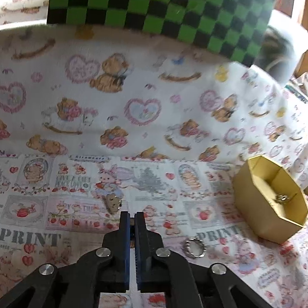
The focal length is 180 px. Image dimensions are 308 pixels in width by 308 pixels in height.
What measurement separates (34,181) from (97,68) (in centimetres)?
12.1

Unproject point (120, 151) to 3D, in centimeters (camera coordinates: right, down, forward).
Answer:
(-3.7, -0.3, 20.3)

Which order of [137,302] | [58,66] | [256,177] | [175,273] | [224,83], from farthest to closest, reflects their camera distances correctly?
[256,177] > [224,83] > [58,66] > [137,302] > [175,273]

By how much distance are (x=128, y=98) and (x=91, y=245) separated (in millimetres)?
131

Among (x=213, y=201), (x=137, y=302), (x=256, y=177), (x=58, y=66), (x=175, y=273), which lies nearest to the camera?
(x=175, y=273)

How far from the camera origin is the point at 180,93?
0.173 meters

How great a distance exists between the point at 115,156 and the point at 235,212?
6.18 inches

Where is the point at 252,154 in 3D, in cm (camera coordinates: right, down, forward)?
(16.6, -0.2, 27.3)

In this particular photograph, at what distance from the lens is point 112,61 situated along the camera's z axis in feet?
0.441

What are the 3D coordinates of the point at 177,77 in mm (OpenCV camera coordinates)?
(24, -72, 159)

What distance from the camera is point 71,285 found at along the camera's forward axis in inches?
1.87

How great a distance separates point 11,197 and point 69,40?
146mm

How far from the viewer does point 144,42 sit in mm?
130

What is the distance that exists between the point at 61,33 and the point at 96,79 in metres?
0.052

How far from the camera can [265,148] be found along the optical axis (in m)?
0.269

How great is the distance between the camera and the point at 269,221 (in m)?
0.161

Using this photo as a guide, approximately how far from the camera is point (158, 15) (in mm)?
100

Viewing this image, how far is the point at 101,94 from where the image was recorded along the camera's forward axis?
0.153 metres

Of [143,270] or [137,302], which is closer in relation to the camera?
[143,270]

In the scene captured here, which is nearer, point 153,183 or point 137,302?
point 137,302

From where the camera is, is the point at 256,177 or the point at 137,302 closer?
the point at 137,302

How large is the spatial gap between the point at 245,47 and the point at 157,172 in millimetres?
162

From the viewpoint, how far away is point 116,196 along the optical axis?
0.541 feet
